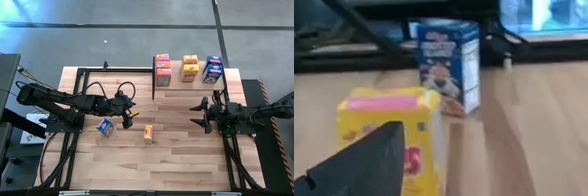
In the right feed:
In reality, the blue box seen at <449, 66> is 0.084 m wide.
The real-world length of the blue box seen at <449, 66> comes to approximately 0.127 m.
The Euclidean distance from the blue box seen at <449, 66> to the yellow box seen at <422, 137> measures 0.241 m.
